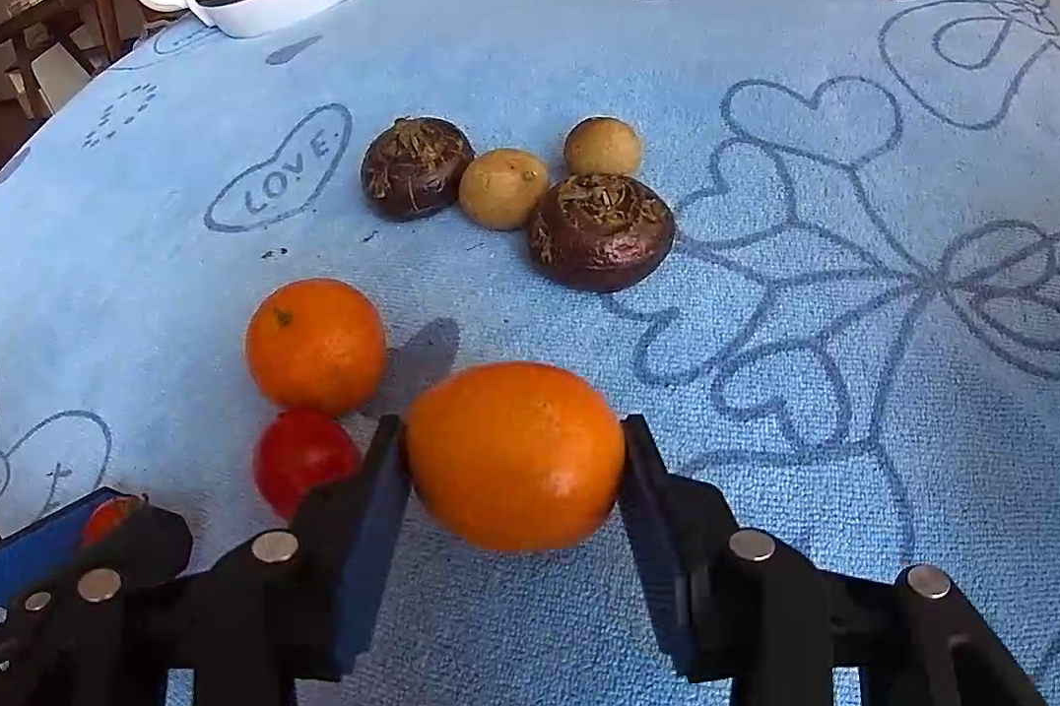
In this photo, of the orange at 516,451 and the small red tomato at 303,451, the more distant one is the small red tomato.
